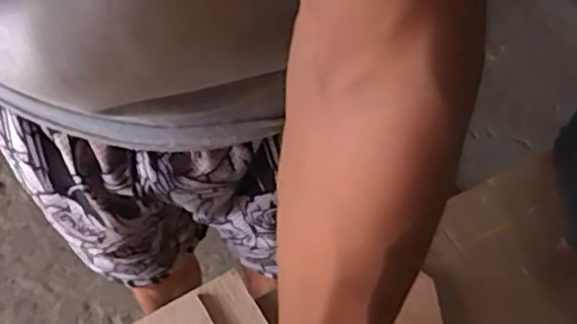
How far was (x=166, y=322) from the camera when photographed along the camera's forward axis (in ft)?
1.361

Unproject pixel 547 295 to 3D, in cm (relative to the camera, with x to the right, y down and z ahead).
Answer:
(18.2, 9.4, 41.9)

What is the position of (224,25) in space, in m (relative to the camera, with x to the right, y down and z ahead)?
(-0.029, -0.060, 0.295)

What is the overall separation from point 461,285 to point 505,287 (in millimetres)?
31

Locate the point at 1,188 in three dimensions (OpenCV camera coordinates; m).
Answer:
(-0.654, 0.067, 1.458)

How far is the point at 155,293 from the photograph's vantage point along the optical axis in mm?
909

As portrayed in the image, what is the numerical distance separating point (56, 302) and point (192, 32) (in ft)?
3.804

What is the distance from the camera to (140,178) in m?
0.509

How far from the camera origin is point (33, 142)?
520 millimetres

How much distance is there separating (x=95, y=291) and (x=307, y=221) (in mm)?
1166

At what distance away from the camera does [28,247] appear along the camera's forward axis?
136.8cm

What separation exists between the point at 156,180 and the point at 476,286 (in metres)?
0.259

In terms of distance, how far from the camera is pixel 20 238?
138.4cm

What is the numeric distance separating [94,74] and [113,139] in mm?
158

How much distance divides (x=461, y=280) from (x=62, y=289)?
108.5cm

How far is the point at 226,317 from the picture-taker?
0.418 metres

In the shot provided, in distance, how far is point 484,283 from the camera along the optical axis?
436 mm

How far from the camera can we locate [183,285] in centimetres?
94.0
